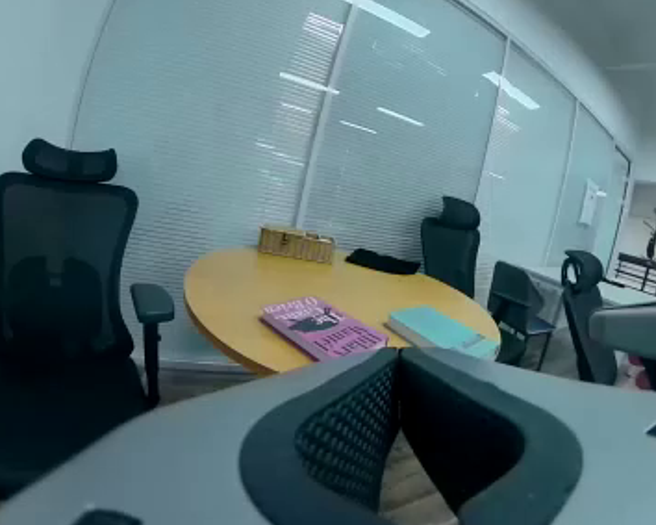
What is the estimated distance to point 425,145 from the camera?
53.38 inches

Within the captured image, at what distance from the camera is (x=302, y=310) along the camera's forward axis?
25.24 inches

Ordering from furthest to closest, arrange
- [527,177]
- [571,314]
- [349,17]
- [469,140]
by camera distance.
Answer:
[527,177]
[469,140]
[349,17]
[571,314]

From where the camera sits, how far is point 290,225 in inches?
51.54

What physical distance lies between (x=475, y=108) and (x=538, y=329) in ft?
4.826

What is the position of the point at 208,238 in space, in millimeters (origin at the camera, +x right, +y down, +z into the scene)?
(-522, -94, 1220)

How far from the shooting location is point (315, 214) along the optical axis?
52.07 inches

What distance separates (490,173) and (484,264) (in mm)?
638

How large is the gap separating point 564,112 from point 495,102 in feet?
3.219

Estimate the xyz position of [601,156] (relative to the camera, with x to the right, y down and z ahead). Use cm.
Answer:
(293.0, -106.3, 197.9)

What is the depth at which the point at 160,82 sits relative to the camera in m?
0.954

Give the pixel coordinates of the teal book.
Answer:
(443, 329)

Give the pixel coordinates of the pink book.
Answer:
[319, 325]

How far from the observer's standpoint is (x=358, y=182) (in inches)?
52.21

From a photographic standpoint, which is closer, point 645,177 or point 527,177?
point 527,177

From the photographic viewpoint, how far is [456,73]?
4.124ft

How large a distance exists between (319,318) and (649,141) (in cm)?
489.9

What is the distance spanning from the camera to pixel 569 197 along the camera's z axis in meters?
1.928

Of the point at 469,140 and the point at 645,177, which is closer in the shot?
the point at 469,140
